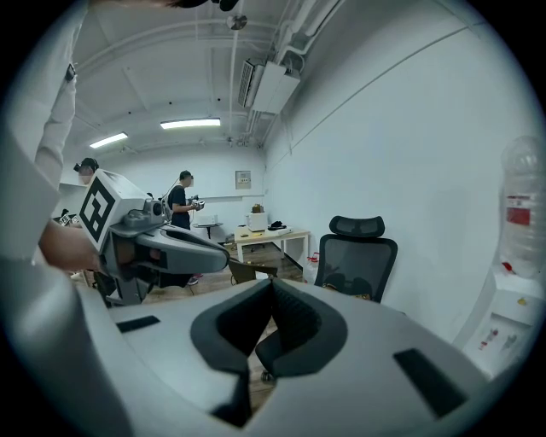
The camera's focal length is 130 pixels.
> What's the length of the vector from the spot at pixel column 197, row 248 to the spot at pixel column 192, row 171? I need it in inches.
155.6 in
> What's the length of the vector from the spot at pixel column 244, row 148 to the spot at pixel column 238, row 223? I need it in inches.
88.3 in
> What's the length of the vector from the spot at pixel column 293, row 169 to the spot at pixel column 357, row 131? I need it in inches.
49.2 in
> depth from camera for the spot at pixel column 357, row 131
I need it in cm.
87.3 cm
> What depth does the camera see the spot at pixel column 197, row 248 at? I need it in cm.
12.9 cm
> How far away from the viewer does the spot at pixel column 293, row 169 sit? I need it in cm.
206.3 cm
